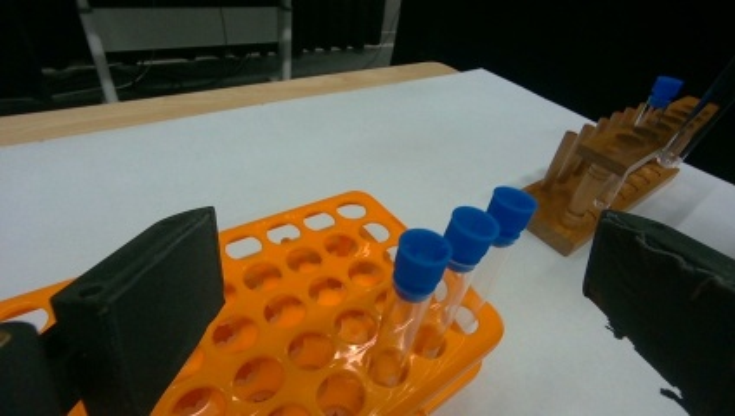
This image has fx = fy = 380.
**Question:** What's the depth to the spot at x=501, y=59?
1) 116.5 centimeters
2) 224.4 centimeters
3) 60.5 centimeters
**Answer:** 1) 116.5 centimeters

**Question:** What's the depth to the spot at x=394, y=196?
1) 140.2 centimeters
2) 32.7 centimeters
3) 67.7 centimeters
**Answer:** 2) 32.7 centimeters

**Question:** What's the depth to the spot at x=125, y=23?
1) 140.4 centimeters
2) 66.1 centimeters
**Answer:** 1) 140.4 centimeters

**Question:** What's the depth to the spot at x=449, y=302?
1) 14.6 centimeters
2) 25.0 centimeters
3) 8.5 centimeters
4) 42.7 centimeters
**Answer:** 1) 14.6 centimeters

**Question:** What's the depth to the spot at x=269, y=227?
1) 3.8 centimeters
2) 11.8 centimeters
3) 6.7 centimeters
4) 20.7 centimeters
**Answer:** 4) 20.7 centimeters

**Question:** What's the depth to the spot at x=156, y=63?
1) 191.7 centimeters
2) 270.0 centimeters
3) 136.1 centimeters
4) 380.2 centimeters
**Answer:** 1) 191.7 centimeters

